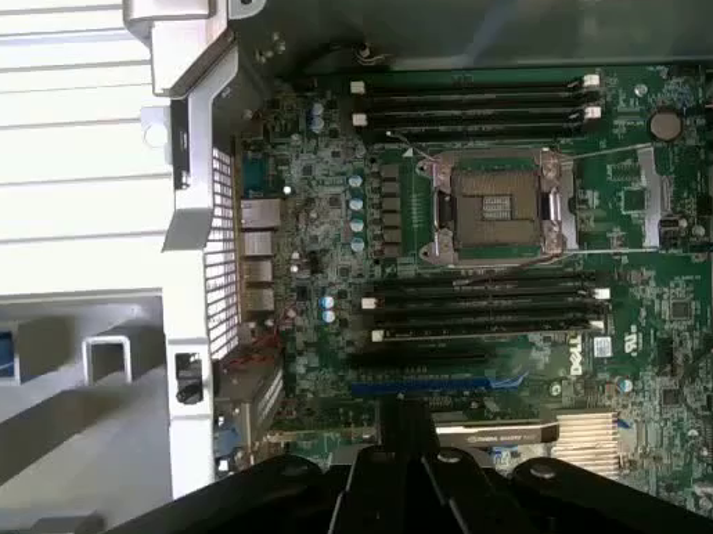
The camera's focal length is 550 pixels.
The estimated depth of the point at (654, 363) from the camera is 14.2 in.
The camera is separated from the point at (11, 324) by 13.5 in.
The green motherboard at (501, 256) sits 14.1 in from the camera.
